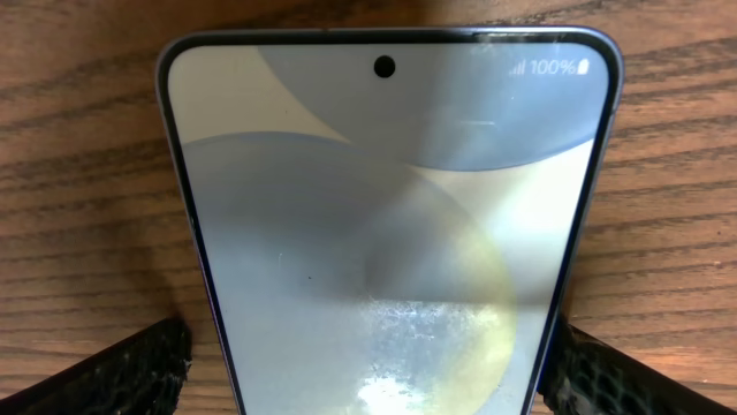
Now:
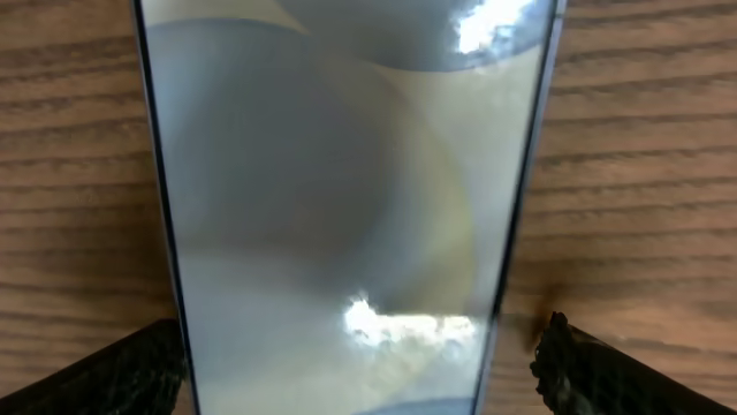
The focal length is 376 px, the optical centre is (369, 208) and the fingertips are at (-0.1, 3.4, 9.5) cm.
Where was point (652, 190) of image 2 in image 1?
[701, 251]
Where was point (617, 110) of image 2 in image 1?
[668, 179]
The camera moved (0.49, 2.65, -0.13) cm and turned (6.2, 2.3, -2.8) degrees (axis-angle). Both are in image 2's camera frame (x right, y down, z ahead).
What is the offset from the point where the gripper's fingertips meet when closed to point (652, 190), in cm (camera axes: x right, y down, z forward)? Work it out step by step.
Match in image 1: (701, 251)
Lens distortion: small
Without the rotation = (701, 251) rotated by (-6.2, -2.3, 2.8) degrees = (678, 306)
Parallax in y = 306 - 190 = 116 px
Pixels from centre = 306 - 208 = 98 px
Depth = (focal length × move down - pixels from centre × move ahead) / parallax = (376 × 2.65 - 98 × (-0.13)) / 116 = (996.4 - (-12.74)) / 116 = 1009.14 / 116 = 8.7 cm
Right of the camera = (x - centre x) × depth / focal length = (652 - 369) × 8.7 / 376 = 6.5 cm
Down from the camera = (y - centre y) × depth / focal length = (190 - 208) × 8.7 / 376 = -0.4 cm
Offset = (right, down, depth) - fingertips = (6.5, -0.4, 8.7) - (-0.1, 3.4, 9.5) = (6.6, -3.8, -0.8) cm
If I closed now, would that point be between the fingertips? no
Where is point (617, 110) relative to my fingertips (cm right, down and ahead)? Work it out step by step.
Match in image 1: (668, 179)
Lens distortion: small
Without the rotation = (668, 179) rotated by (-6.2, -2.3, 2.8) degrees = (644, 234)
Parallax in y = 234 - 110 = 124 px
Pixels from centre = 234 - 208 = 26 px
Depth = (focal length × move down - pixels from centre × move ahead) / parallax = (376 × 2.65 - 26 × (-0.13)) / 124 = (996.4 - (-3.38)) / 124 = 999.78 / 124 = 8.1 cm
Right of the camera = (x - centre x) × depth / focal length = (617 - 369) × 8.1 / 376 = 5.3 cm
Down from the camera = (y - centre y) × depth / focal length = (110 - 208) × 8.1 / 376 = -2.1 cm
Offset = (right, down, depth) - fingertips = (5.3, -2.1, 8.1) - (-0.1, 3.4, 9.5) = (5.4, -5.5, -1.4) cm
If I closed now, would that point be between the fingertips? no
